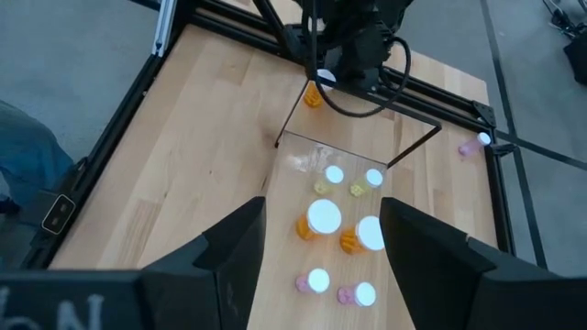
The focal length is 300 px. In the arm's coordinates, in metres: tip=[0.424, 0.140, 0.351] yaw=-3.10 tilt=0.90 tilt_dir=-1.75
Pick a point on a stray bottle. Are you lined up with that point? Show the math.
Stray bottle: pixel (370, 181)
Where the gripper would land, going straight down: (231, 299)
Offset right in the image ≈ 0.170 m
Offset up in the image ≈ 0.150 m
Image right, in the arm's axes = (cos(yaw), sin(yaw)) = (cos(-3.10), sin(-3.10)) = (-0.999, -0.042)
Image up, in the arm's axes = (-sin(yaw), cos(yaw)) = (0.042, -0.999)
Move = offset right · image right + offset up · image up = 0.170 · (-0.999, -0.042) + 0.150 · (0.042, -0.999) = (-0.164, -0.157) m
Goal = tip + move = (0.424, 0.140) + (-0.164, -0.157) = (0.260, -0.017) m
Length of the move = √((-0.164)² + (-0.157)²) = 0.227 m
Lined up (within 0.02 m)? 0.227 ≥ 0.02, so no
